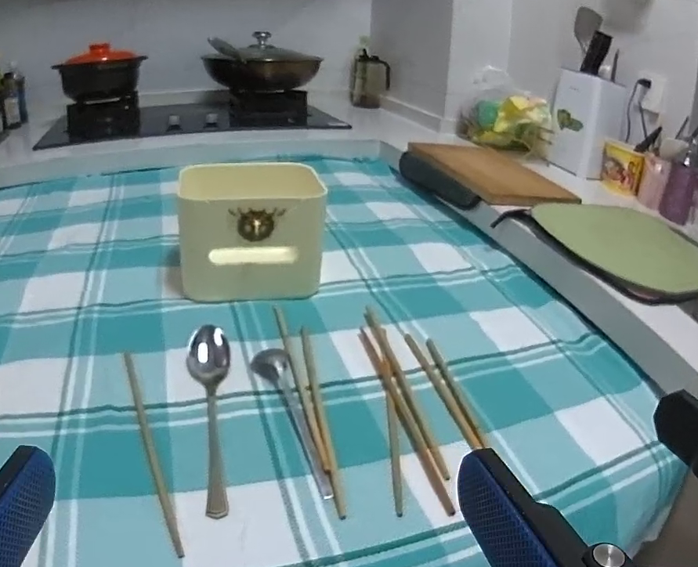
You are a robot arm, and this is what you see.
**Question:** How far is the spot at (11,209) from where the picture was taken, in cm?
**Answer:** 70.9 cm

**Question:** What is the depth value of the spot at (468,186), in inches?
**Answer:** 30.8 in

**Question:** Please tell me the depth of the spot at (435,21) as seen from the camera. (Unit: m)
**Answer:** 1.146 m

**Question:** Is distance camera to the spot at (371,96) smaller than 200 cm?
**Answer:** yep

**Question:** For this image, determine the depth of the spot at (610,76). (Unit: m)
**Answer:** 0.954 m

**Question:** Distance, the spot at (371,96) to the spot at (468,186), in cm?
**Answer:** 82.2 cm

